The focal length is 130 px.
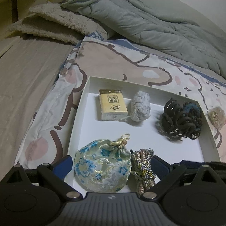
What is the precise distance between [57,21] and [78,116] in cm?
48.0

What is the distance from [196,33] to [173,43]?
469 millimetres

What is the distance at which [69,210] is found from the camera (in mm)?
44

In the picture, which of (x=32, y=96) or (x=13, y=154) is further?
(x=32, y=96)

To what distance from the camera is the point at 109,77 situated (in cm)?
37.4

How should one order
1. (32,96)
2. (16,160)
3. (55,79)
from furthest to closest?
(55,79) → (32,96) → (16,160)

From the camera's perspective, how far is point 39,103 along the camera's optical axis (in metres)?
0.28

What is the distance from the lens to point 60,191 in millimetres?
59

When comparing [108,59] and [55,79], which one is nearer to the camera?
[55,79]

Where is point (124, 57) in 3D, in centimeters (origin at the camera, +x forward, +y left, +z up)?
(45.1, -4.1, 20.7)

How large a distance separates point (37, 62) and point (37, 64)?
0.043ft

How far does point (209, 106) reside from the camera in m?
0.41

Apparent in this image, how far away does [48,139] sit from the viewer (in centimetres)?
20.0

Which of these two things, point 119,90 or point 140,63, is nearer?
point 119,90

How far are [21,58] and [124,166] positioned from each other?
495 mm

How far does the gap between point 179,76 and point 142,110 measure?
13.06 inches

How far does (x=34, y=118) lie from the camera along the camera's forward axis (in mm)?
222

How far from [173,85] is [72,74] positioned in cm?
33.8

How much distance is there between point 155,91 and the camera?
0.31 m

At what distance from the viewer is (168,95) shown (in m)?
0.32

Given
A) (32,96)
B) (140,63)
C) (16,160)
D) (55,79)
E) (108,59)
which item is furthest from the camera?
(140,63)

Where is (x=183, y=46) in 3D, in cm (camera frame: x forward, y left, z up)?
(62.5, -41.7, 41.0)

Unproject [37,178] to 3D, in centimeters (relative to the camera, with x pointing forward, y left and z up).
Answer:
(7.7, 5.7, -4.8)
